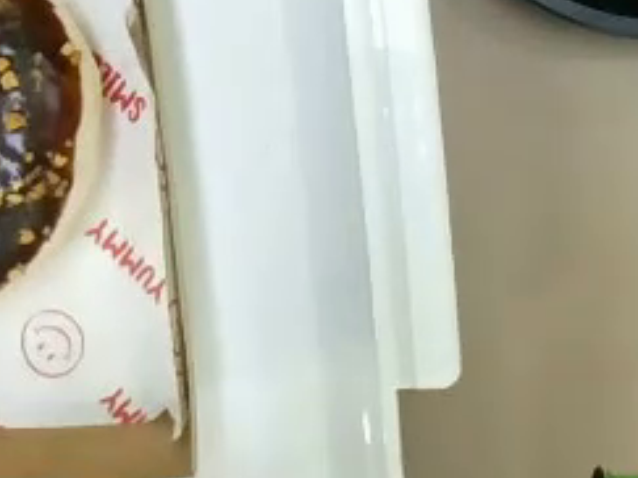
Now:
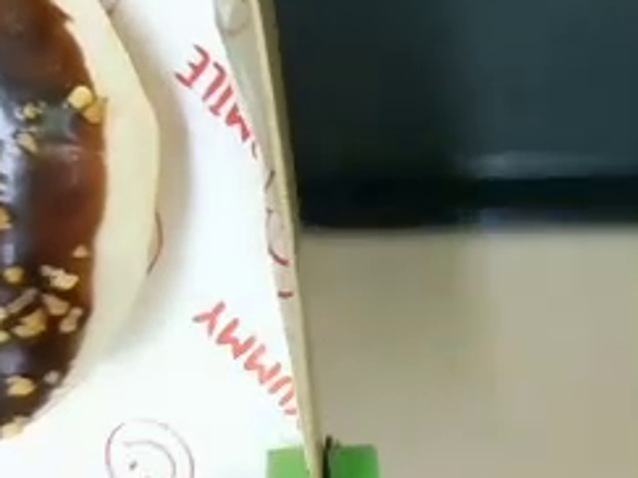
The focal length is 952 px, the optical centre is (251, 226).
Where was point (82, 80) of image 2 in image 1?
moved
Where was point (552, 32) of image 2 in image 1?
out of view
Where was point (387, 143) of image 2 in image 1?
out of view
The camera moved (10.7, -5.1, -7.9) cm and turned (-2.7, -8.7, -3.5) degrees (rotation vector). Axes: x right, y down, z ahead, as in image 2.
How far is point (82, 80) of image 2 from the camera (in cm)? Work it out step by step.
Same point in image 1: it moved, so can't triangulate
Estimated depth ≈ 12.6 cm
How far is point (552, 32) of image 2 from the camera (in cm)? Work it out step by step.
Same point in image 1: out of view, so can't triangulate
Estimated depth ≈ 24.5 cm
